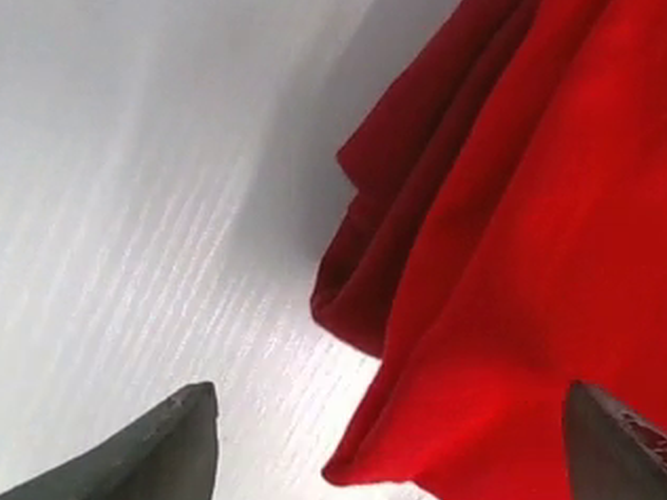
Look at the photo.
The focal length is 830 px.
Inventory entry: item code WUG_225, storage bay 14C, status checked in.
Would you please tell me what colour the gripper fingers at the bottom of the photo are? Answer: The gripper fingers are dark grey to black.
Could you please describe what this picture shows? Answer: A piece of red fabric with folded edges lies on a pale, faintly streaked surface, with two dark gripper fingers visible at the bottom corners.
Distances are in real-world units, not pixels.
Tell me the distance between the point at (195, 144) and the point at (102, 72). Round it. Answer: roughly 1 inch
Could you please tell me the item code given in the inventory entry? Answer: WUG_225
